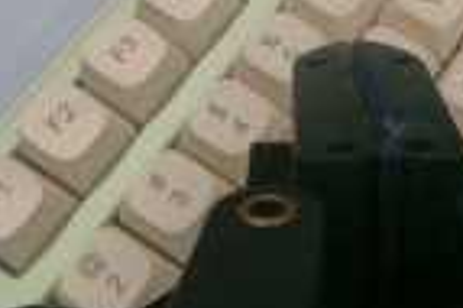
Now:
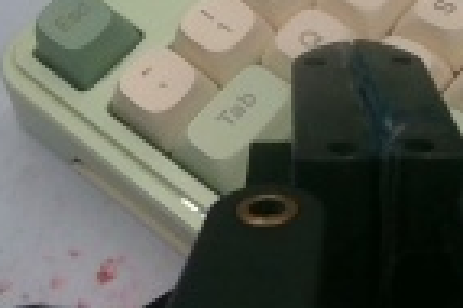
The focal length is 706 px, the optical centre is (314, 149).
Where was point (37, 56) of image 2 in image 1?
out of view
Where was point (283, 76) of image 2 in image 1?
out of view
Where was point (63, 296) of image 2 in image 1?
out of view
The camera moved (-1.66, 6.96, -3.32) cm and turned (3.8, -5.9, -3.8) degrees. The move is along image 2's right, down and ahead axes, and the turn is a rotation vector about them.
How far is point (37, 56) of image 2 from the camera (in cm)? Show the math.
In image 1: out of view, so can't triangulate
Depth ≈ 16.4 cm
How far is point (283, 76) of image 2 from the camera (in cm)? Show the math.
In image 1: out of view, so can't triangulate
Depth ≈ 15.1 cm
